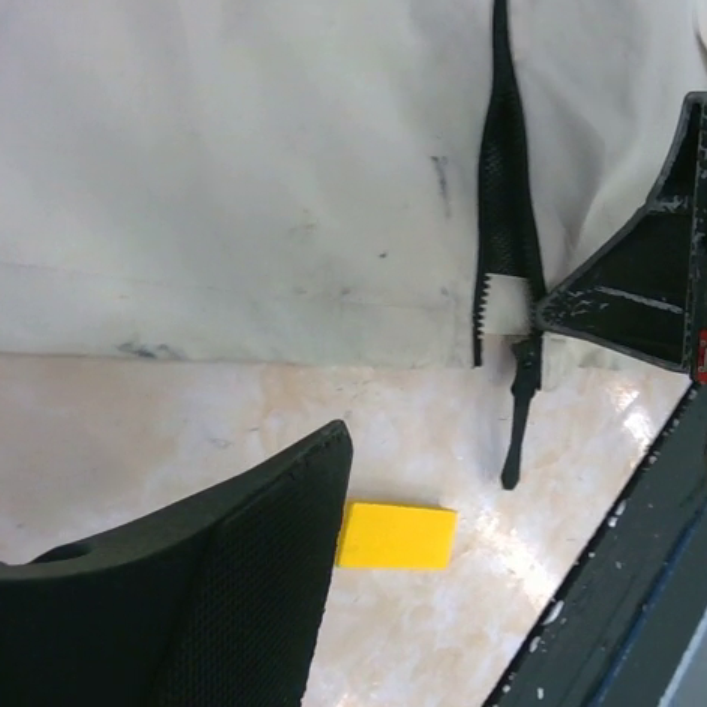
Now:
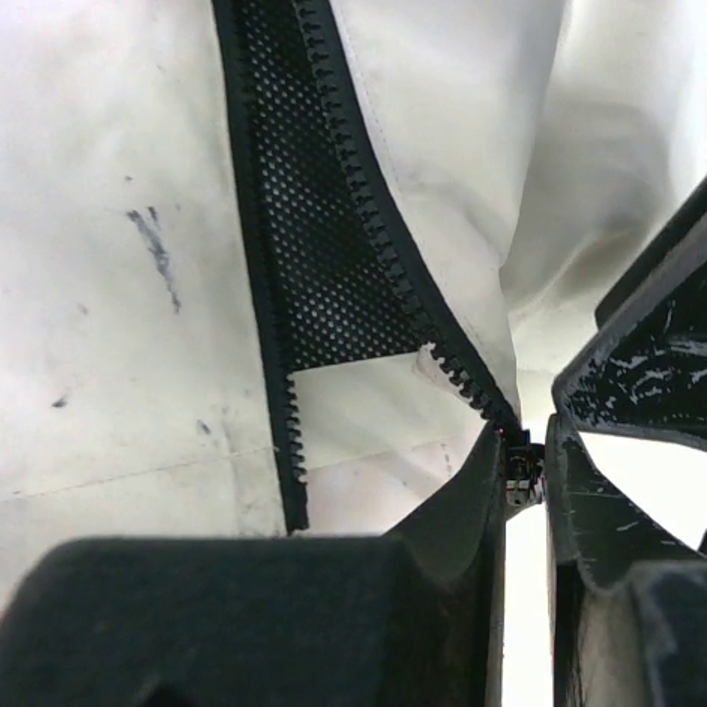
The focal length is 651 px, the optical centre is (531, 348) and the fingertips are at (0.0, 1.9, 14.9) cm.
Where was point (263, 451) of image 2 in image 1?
[468, 314]
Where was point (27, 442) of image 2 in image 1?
[367, 272]
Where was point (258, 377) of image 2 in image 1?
[474, 270]
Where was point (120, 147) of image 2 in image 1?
[437, 119]
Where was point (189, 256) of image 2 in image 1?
[454, 189]
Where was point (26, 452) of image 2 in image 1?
[365, 278]
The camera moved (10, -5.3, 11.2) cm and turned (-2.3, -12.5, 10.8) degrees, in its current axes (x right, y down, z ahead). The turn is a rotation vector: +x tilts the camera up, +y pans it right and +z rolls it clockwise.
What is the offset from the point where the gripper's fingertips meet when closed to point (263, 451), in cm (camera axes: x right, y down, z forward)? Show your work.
In image 1: (468, 314)
Lens distortion: small
Without the rotation = (468, 314) rotated by (2.3, 12.5, -10.8) degrees = (602, 287)
Disparity in x = 602 - 263 = 339 px
Pixels from centre = 602 - 531 = 71 px
Depth = (focal length * move right - pixels from centre * move ahead) / disparity = (651 * 10 - 71 * 11.2) / 339 = (6510 - 795.2) / 339 = 5714.8 / 339 = 16.9 cm
Right of the camera = (x - centre x) * depth / focal length = (263 - 531) * 16.9 / 651 = -7.0 cm
Down from the camera = (y - centre y) * depth / focal length = (451 - 348) * 16.9 / 651 = 2.7 cm
From the fingertips = (right, down, depth) - fingertips = (-7.0, 2.7, 16.9) - (0.0, 1.9, 14.9) = (-7.0, 0.8, 2.0) cm
Between the fingers? no
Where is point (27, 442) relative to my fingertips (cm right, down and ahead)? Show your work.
In image 1: (367, 272)
Lens distortion: small
Without the rotation = (367, 272) rotated by (2.3, 12.5, -10.8) degrees = (498, 266)
Disparity in x = 498 - 27 = 471 px
Pixels from centre = 498 - 531 = -33 px
Depth = (focal length * move right - pixels from centre * move ahead) / disparity = (651 * 10 - (-33) * 11.2) / 471 = (6510 - (-369.6)) / 471 = 6879.6 / 471 = 14.6 cm
Right of the camera ~ -11.5 cm
Down from the camera ~ 2.1 cm
From the fingertips = (right, down, depth) - fingertips = (-11.5, 2.1, 14.6) - (0.0, 1.9, 14.9) = (-11.5, 0.2, -0.3) cm
Between the fingers? no
